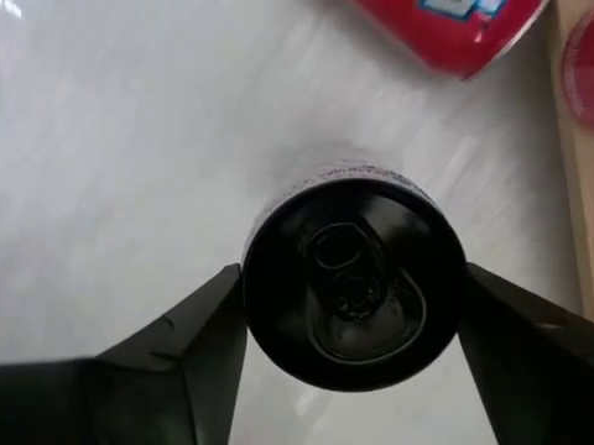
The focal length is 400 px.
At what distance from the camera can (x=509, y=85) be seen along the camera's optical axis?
9.18 inches

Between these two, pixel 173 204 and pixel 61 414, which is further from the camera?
pixel 173 204

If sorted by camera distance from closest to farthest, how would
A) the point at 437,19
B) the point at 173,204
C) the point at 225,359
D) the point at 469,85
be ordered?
1. the point at 225,359
2. the point at 437,19
3. the point at 469,85
4. the point at 173,204

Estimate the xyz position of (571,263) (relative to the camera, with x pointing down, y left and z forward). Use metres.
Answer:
(0.027, -0.177, 0.252)

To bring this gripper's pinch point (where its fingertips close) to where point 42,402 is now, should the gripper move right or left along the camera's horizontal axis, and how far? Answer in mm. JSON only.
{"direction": "left", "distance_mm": 37}

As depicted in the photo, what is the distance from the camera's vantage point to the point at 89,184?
0.859 ft

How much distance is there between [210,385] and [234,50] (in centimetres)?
21.2

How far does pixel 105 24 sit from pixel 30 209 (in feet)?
0.420

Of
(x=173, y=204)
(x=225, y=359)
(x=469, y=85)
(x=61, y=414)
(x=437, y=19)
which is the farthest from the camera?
(x=173, y=204)

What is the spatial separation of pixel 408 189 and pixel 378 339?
0.038 m

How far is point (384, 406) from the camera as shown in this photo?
0.280 meters

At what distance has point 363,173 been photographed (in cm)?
9.8

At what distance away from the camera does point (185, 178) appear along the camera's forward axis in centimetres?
25.7

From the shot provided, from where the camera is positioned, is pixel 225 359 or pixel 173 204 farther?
pixel 173 204

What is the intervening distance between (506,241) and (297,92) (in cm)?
16.2

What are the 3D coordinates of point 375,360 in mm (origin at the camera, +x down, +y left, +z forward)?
(34, -20, 99)

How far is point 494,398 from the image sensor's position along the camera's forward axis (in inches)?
3.27

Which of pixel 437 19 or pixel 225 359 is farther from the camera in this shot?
pixel 437 19

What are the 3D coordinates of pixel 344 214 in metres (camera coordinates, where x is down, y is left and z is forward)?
(-0.002, -0.011, 0.097)

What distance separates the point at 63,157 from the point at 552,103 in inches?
11.92

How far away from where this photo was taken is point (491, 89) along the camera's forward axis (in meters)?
0.234

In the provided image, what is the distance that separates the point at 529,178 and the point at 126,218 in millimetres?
256

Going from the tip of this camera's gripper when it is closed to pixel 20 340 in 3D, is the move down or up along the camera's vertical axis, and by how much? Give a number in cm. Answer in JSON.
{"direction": "down", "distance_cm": 6.4}

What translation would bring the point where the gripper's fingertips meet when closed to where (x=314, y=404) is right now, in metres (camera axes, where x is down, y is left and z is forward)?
(0.110, 0.001, 0.175)

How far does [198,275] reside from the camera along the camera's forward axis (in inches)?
10.62

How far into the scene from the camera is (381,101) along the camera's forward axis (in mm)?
240

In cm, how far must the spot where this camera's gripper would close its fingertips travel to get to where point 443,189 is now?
16.4
